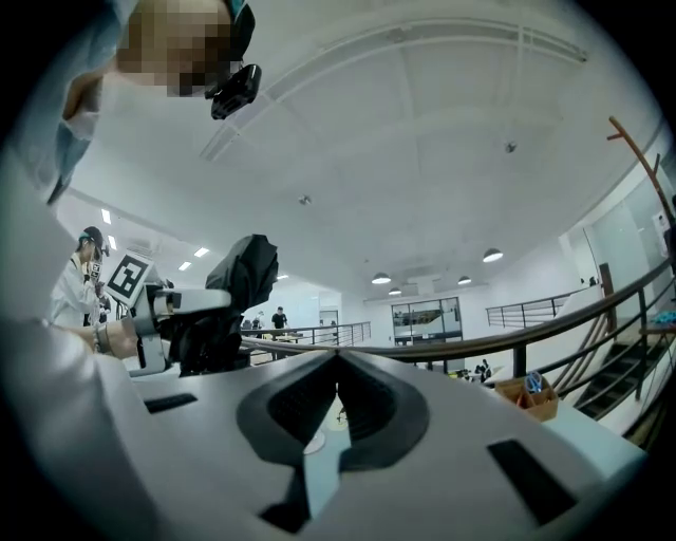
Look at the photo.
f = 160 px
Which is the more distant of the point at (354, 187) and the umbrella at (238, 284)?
The point at (354, 187) is the more distant one.

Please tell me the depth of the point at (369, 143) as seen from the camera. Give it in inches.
Approximately 81.9 inches.

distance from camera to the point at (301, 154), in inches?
Roughly 87.4 inches.

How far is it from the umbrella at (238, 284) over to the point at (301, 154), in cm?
approx 284.2 centimetres

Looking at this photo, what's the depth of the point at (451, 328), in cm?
595.6 centimetres from the camera.

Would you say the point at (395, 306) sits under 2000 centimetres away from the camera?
yes

